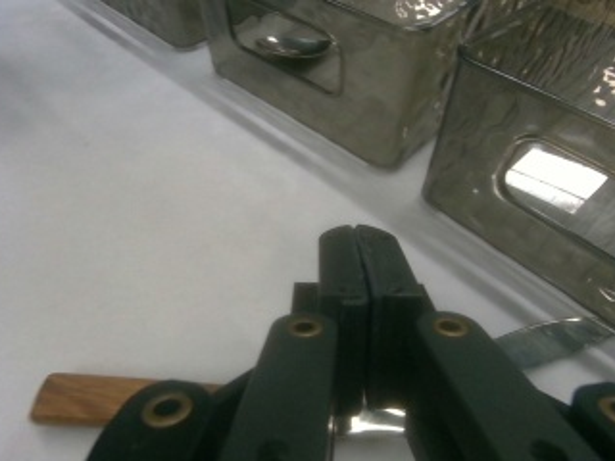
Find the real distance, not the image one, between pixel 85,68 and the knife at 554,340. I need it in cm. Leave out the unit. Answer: 31.7
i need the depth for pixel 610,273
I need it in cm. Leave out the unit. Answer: 14.8
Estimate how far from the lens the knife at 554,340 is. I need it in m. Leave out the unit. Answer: 0.159
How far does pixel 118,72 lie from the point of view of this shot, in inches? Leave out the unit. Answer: 11.2
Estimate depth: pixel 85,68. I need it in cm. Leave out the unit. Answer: 28.6
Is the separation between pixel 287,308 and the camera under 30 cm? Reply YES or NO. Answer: YES
